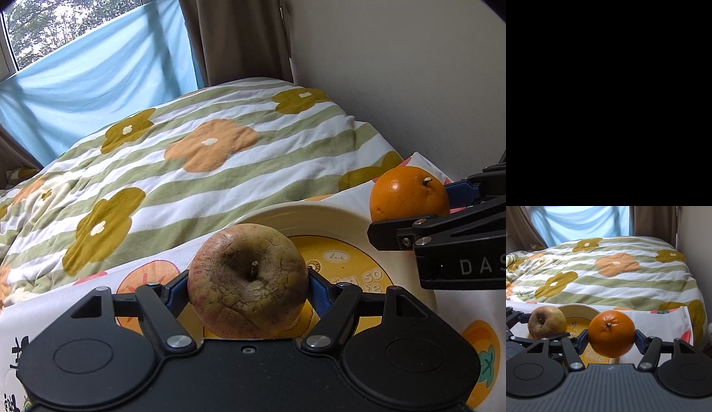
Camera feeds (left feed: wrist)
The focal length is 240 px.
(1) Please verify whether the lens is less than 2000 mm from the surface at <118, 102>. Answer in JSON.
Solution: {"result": true}
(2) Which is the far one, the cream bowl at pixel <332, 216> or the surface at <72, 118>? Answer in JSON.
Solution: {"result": "surface at <72, 118>"}
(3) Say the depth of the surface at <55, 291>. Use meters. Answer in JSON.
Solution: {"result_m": 0.219}
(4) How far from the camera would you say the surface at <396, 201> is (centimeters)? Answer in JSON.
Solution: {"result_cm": 11.8}
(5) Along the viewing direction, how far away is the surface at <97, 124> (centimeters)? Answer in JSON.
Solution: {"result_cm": 111.0}
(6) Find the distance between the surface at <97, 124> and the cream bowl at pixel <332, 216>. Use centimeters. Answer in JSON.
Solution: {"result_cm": 144.8}
